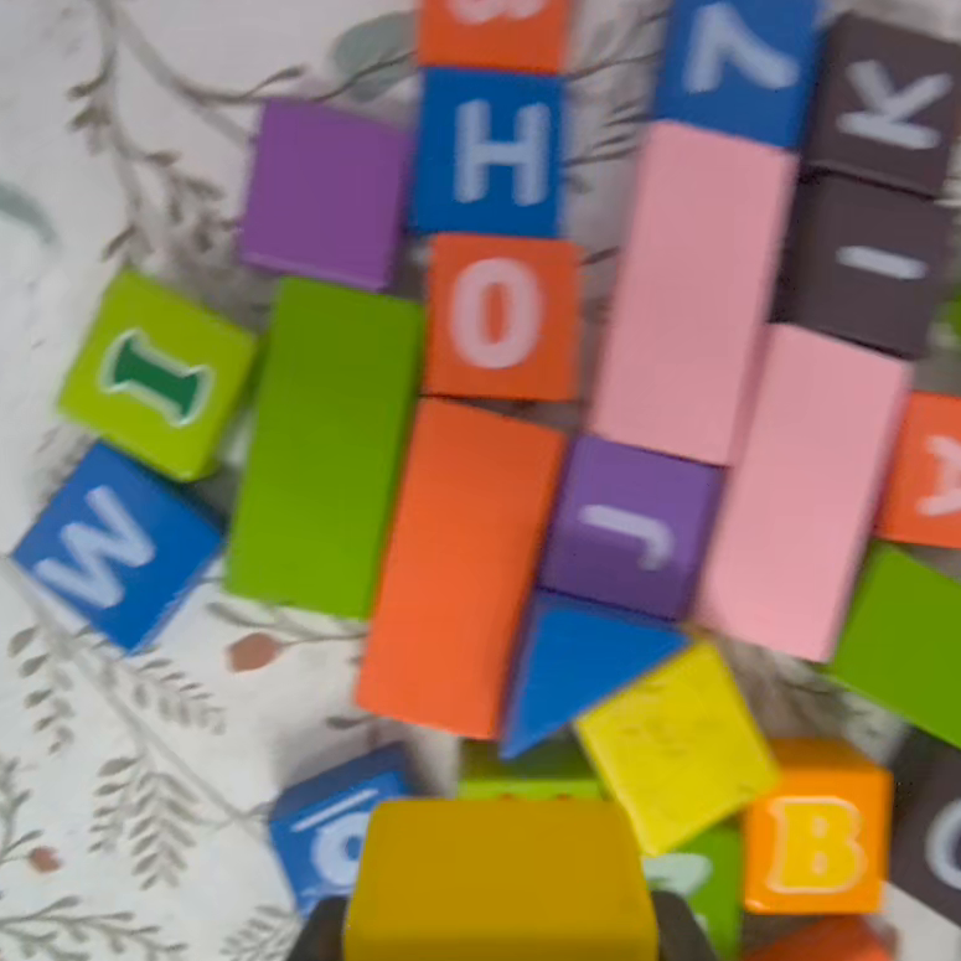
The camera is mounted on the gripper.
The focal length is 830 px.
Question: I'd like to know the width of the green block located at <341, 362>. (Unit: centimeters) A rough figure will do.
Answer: 3cm

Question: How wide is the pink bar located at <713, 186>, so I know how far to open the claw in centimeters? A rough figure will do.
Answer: 3cm

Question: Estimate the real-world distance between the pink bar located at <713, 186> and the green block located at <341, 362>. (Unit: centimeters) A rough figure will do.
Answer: 8cm

